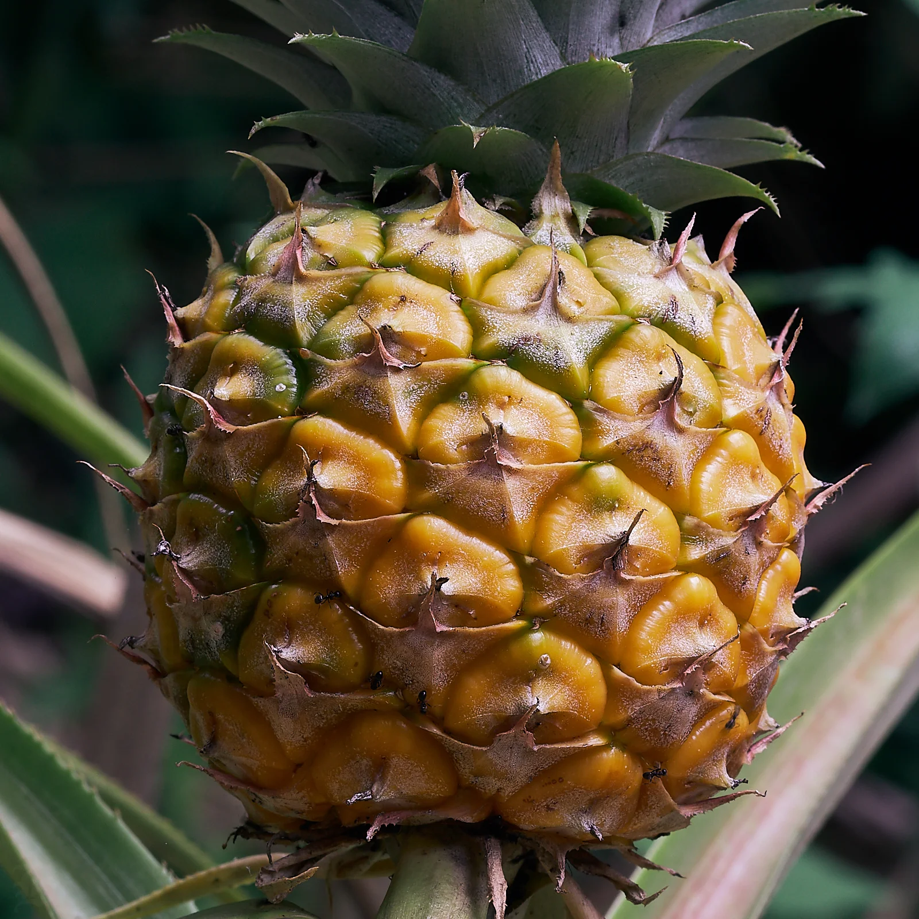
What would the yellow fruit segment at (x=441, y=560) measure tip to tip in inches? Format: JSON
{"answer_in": 0.9}

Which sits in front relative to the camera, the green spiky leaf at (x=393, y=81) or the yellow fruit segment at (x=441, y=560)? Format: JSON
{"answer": "yellow fruit segment"}

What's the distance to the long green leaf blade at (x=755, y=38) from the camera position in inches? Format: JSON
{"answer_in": 10.4}

